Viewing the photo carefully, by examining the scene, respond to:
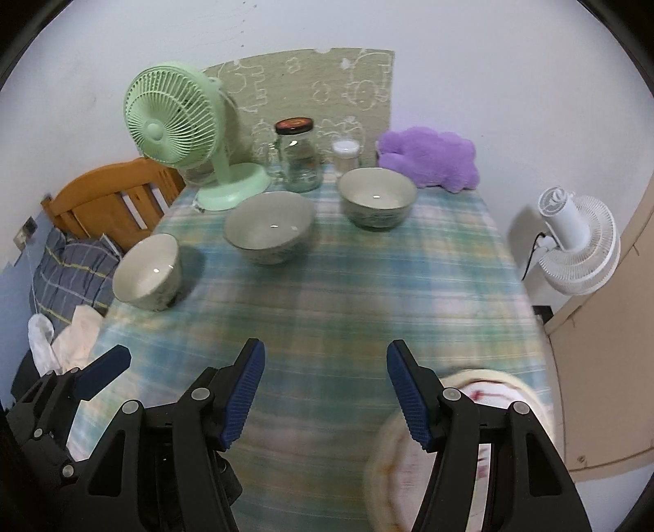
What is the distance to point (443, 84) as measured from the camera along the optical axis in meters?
0.36

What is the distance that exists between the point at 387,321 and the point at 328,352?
0.08 metres

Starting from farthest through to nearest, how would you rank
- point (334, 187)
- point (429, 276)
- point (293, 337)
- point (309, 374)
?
point (334, 187)
point (429, 276)
point (293, 337)
point (309, 374)

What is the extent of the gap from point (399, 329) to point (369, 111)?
446 millimetres

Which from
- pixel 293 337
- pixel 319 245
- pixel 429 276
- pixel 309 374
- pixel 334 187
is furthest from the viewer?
pixel 334 187

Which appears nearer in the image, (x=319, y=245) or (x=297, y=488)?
(x=297, y=488)

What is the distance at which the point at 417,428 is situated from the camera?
70 millimetres

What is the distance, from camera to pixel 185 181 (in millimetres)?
613

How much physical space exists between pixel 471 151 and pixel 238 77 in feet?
1.72

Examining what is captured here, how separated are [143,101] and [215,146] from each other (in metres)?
0.16

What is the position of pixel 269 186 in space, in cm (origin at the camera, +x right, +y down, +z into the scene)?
(-11.9, -20.0, 50.4)

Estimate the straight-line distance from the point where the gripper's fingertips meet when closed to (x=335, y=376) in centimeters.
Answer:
15.4

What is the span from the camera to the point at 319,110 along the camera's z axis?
455mm

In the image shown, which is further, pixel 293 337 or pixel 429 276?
pixel 429 276

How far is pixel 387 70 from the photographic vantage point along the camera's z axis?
362 millimetres

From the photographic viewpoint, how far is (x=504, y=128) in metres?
0.40

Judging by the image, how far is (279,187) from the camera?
0.50 m

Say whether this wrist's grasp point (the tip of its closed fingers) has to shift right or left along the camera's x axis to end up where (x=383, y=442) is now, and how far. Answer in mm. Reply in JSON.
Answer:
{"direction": "right", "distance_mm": 51}

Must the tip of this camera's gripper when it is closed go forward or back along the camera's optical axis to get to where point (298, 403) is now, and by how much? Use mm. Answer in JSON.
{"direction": "forward", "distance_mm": 120}

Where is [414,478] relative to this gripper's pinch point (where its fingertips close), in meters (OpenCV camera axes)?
(0.076, 0.134, 0.028)

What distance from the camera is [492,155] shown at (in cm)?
46.5

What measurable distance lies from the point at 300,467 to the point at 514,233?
84.3 cm

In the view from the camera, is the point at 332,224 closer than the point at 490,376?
No

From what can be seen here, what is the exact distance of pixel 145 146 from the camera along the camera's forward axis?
1.027ft

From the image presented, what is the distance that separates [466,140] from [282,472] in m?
0.65

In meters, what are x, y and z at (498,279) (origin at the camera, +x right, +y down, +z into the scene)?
(0.273, -0.001, 0.329)

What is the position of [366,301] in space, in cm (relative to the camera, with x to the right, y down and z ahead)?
(5.4, 2.7, 32.4)
